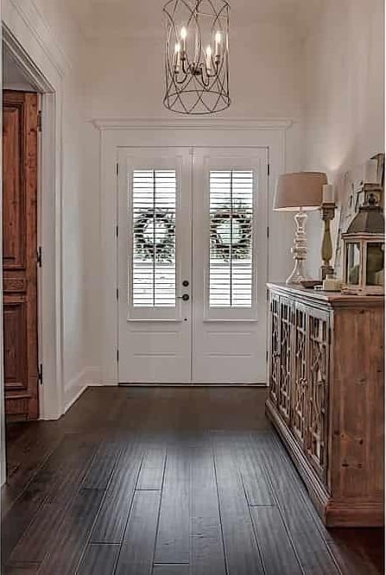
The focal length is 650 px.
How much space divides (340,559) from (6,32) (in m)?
3.29

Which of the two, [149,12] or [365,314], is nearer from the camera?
[365,314]

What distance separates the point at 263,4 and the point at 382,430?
437 cm

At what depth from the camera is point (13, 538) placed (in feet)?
9.58

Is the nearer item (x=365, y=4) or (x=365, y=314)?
(x=365, y=314)

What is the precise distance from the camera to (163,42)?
21.4ft

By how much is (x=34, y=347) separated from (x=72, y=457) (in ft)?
4.04

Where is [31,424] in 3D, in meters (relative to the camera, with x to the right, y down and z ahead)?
(-1.24, 1.05, 4.95)

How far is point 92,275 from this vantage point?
6.57 metres

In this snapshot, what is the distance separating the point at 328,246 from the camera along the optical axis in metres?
4.98

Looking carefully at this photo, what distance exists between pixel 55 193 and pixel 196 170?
6.17 feet

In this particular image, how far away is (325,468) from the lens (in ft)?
10.6

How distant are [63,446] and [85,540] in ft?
4.89

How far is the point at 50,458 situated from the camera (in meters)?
4.10

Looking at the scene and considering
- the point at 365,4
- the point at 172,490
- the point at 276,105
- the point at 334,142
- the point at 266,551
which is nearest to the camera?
the point at 266,551

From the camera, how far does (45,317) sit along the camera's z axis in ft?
16.7

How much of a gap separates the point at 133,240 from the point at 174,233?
0.42 metres

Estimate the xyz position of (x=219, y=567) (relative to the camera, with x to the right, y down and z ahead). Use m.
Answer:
(0.11, 1.15, 2.66)

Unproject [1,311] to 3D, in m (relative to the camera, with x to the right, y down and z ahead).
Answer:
(-1.02, 0.13, 3.45)

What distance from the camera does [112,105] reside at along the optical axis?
6.50 m

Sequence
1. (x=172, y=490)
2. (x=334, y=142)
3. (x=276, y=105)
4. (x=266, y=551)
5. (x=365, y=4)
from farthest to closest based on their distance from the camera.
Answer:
1. (x=276, y=105)
2. (x=334, y=142)
3. (x=365, y=4)
4. (x=172, y=490)
5. (x=266, y=551)

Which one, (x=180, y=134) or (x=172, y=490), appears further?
(x=180, y=134)

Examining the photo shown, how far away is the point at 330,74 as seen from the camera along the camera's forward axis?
17.7 feet
